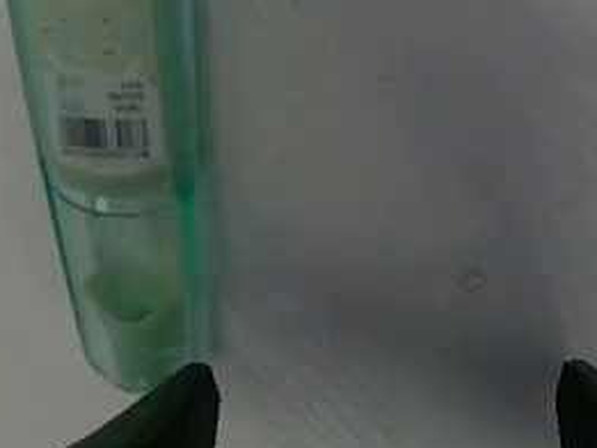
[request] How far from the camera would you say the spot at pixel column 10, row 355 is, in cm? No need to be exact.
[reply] 17
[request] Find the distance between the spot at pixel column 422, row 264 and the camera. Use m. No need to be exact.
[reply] 0.14
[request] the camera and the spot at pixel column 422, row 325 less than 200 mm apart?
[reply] yep
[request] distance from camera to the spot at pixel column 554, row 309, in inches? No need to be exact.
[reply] 6
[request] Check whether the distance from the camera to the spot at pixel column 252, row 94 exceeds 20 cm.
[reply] nope
